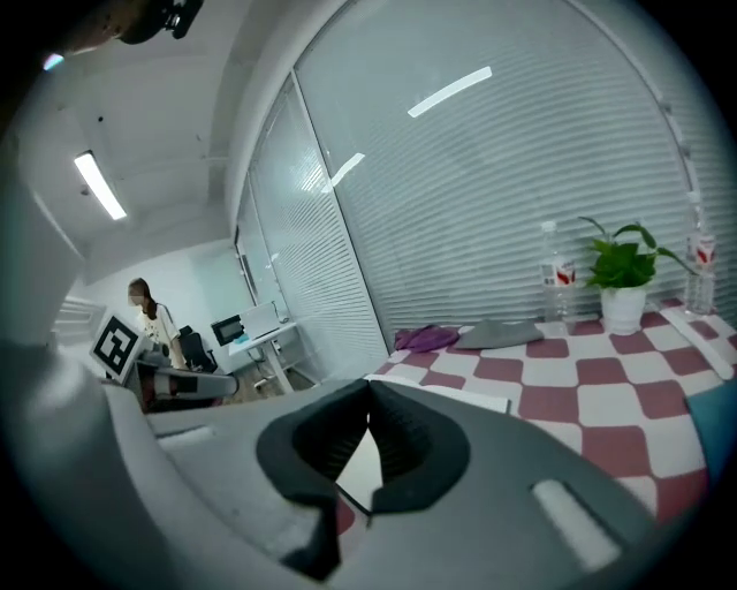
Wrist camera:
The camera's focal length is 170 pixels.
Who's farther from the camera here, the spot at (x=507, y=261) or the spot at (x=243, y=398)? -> the spot at (x=243, y=398)
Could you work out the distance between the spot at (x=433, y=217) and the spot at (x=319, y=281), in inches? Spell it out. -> twenty-nine inches
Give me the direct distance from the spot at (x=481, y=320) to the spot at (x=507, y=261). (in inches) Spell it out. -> seven inches
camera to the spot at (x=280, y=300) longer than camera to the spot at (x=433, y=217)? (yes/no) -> yes
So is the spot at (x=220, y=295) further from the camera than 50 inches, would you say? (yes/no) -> yes
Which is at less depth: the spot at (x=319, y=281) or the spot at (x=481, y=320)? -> the spot at (x=481, y=320)
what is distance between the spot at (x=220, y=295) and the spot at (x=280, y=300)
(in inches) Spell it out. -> eighty-two inches
